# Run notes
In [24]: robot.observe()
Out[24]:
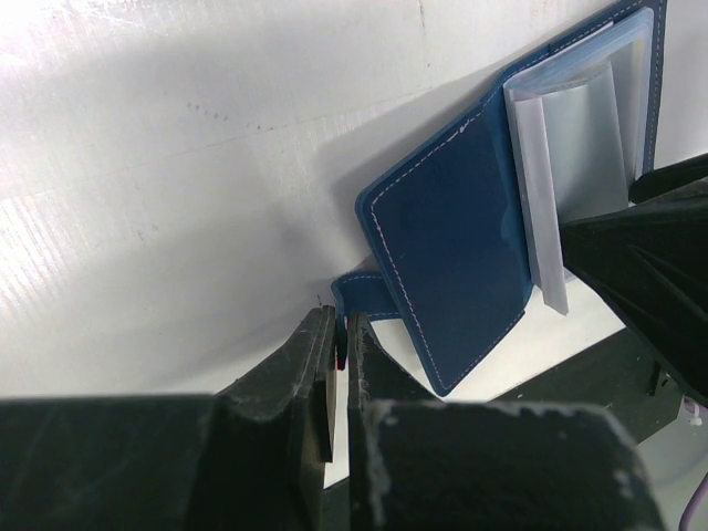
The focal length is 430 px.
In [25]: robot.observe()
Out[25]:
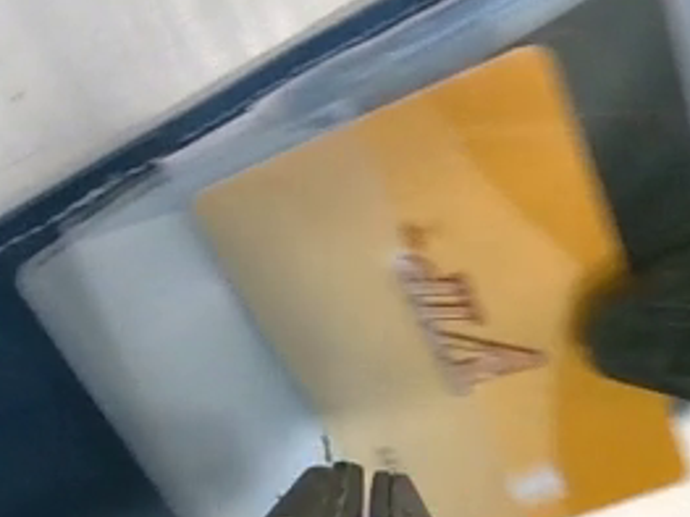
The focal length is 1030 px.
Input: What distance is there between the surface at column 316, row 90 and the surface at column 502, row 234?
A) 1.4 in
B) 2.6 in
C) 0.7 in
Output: A) 1.4 in
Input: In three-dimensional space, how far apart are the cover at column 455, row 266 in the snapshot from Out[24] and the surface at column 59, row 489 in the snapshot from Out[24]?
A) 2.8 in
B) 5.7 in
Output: B) 5.7 in
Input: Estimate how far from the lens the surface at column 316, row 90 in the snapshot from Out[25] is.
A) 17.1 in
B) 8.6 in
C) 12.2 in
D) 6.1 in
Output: D) 6.1 in
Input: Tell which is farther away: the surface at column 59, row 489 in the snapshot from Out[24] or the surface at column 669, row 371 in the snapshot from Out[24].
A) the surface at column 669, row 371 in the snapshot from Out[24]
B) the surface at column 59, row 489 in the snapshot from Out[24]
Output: A) the surface at column 669, row 371 in the snapshot from Out[24]
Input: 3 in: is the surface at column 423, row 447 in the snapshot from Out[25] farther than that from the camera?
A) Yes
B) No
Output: A) Yes
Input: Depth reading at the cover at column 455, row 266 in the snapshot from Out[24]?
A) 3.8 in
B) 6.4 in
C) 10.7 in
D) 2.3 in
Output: B) 6.4 in
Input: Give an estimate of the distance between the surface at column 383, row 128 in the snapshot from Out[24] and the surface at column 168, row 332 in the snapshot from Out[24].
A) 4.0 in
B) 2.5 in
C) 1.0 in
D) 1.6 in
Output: A) 4.0 in
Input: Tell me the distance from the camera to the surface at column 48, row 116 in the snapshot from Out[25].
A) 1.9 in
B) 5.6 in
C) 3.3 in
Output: B) 5.6 in
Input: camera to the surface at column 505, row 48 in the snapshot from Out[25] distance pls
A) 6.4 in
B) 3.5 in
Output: A) 6.4 in
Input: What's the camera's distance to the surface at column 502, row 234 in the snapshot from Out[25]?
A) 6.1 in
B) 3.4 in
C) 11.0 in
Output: A) 6.1 in
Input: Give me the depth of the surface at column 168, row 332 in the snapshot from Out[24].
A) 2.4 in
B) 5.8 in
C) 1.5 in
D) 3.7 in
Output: B) 5.8 in
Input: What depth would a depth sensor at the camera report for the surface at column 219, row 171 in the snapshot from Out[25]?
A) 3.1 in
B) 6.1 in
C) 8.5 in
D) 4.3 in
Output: B) 6.1 in
